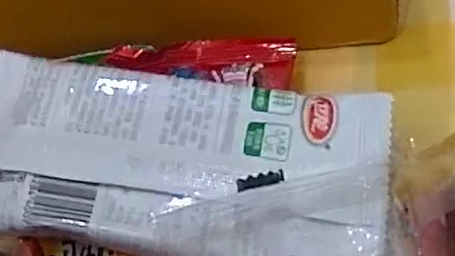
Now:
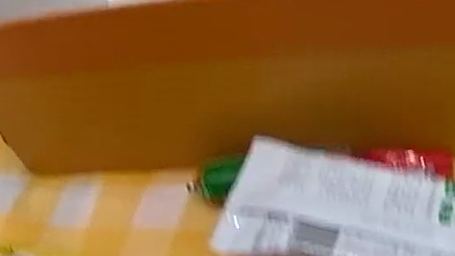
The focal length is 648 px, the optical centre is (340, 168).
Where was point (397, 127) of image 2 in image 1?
[212, 8]
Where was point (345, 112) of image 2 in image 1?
out of view
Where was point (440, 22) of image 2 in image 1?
out of view
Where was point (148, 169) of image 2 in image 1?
out of view
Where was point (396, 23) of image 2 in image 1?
out of view
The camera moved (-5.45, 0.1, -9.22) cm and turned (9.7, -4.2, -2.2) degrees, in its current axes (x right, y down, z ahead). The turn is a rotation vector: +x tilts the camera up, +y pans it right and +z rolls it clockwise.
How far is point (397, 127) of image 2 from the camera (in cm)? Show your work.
In image 1: (212, 8)
Lens distortion: too large to triangulate
Depth: about 31.6 cm
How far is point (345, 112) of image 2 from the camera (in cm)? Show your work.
In image 1: out of view, so can't triangulate
Depth: about 30.9 cm
